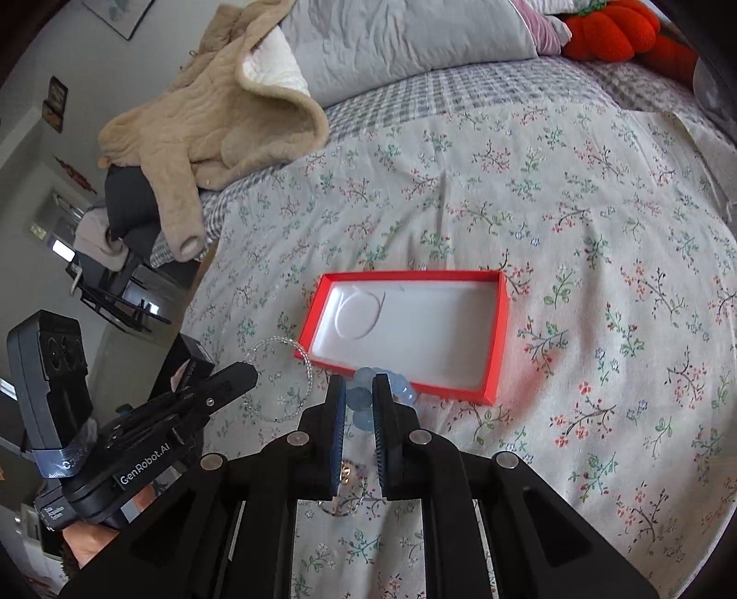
farther target (the spot at pixel x=301, y=253, the spot at pixel x=327, y=547):
spot at pixel x=301, y=253
the spot at pixel x=459, y=389 camera depth (millimeters):
185
depth at the spot at pixel x=488, y=121 (millimeters):
311
closer to camera (the spot at pixel x=504, y=327 vs the spot at pixel x=164, y=263):
spot at pixel x=504, y=327
the spot at pixel x=194, y=190 depth (from camera) (millimeters):
797
point-to-point distance the spot at pixel x=194, y=190–the spot at pixel x=488, y=121 (millimeters):
912
the spot at pixel x=327, y=547 → the spot at pixel x=301, y=253 length (millimeters):
388
